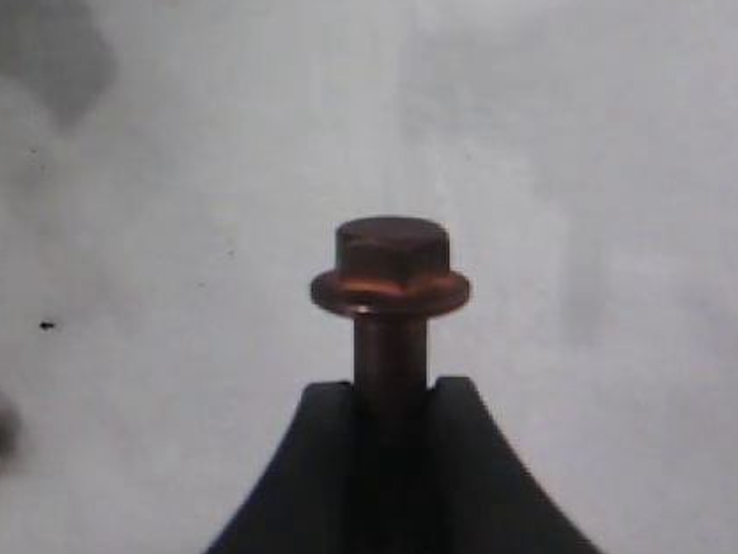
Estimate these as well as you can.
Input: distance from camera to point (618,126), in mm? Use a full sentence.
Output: From the lens, point (618,126) is about 192 mm away.
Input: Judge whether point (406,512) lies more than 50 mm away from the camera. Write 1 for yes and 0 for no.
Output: 1
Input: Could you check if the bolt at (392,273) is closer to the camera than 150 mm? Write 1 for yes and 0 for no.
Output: 1
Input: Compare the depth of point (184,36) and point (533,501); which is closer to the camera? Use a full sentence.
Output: In the comparison between point (184,36) and point (533,501), the closer to the camera is point (533,501).
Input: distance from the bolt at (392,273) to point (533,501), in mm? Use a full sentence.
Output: The distance of the bolt at (392,273) from point (533,501) is about 28 mm.
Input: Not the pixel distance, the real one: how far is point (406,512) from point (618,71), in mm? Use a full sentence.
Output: The vector from point (406,512) to point (618,71) has a length of 122 mm.
